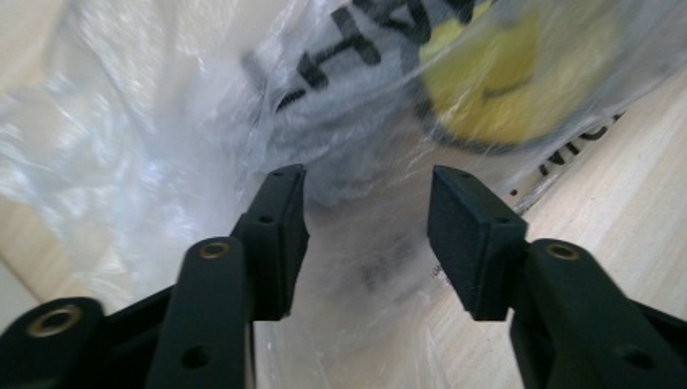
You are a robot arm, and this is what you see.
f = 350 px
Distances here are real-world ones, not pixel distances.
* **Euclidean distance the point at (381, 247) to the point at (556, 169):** 9.6 centimeters
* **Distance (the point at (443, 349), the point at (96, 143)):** 19.5 centimeters
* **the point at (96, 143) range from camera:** 17.7 centimeters
